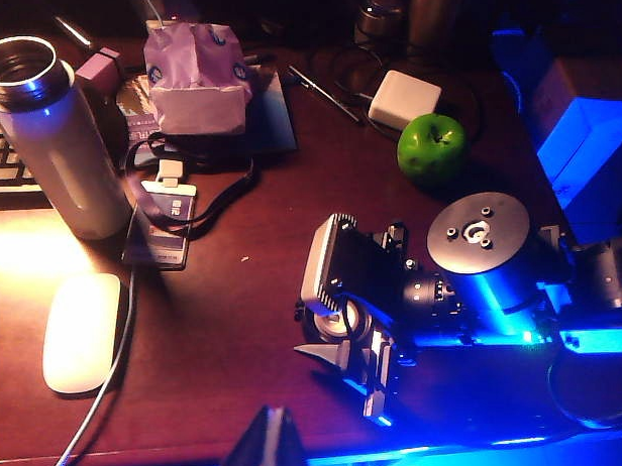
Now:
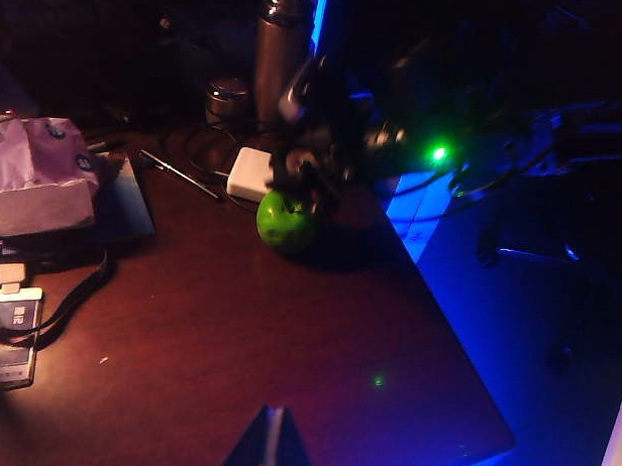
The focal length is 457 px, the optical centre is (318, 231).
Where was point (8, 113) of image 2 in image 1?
[173, 19]
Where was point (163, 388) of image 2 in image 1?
[294, 293]
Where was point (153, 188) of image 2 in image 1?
[298, 105]
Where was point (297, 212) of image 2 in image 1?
[443, 142]
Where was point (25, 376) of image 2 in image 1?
[179, 261]
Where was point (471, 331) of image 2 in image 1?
hidden
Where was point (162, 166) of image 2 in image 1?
[307, 84]
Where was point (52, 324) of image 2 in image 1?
[203, 219]
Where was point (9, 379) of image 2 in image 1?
[166, 261]
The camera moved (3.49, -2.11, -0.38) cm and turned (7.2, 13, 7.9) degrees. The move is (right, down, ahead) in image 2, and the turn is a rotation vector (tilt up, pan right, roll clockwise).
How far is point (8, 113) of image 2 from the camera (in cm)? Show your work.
Match in image 1: (173, 19)
Lens distortion: small
Corrected for the turn = (173, 19) rotated by (-7.2, -13, -7.9) degrees = (32, 96)
Disparity in x = 32 - 8 = 24 px
Pixels from centre = 32 - 318 = -286 px
Depth = (focal length * move right - pixels from centre * move ahead) / disparity = (457 * 3.49 - (-286) * (-0.38)) / 24 = (1594.93 - 108.68) / 24 = 1486.25 / 24 = 61.9 cm
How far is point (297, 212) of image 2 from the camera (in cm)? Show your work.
Match in image 1: (443, 142)
Lens distortion: small
Corrected for the turn = (443, 142) rotated by (-7.2, -13, -7.9) degrees = (327, 194)
Disparity in x = 327 - 297 = 30 px
Pixels from centre = 327 - 318 = 9 px
Depth = (focal length * move right - pixels from centre * move ahead) / disparity = (457 * 3.49 - 9 * (-0.38)) / 30 = (1594.93 - (-3.42)) / 30 = 1598.35 / 30 = 53.3 cm
